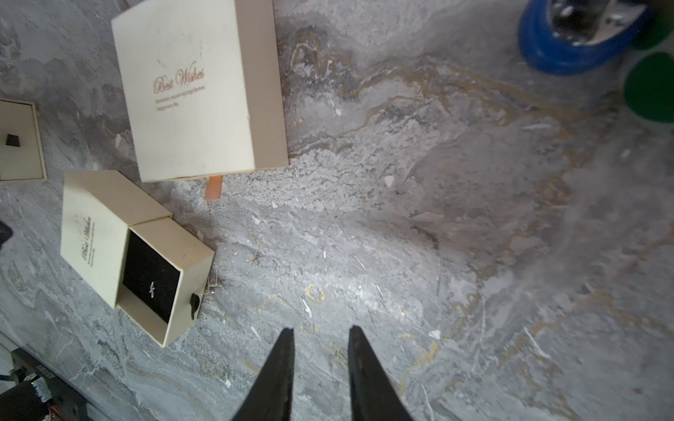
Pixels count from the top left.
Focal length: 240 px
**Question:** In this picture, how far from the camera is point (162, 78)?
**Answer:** Depth: 0.137 m.

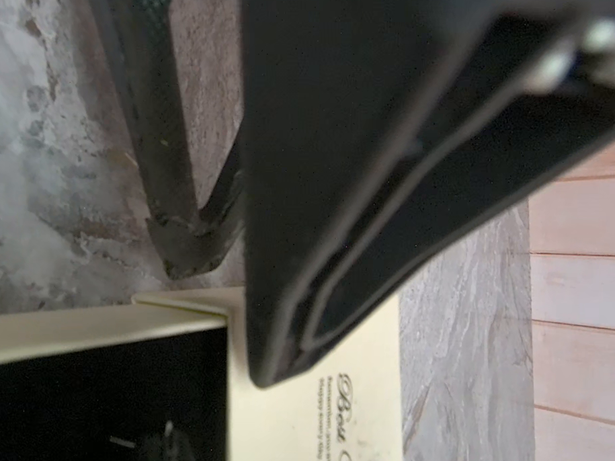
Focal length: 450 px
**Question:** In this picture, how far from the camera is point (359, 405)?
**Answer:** Depth: 0.136 m.

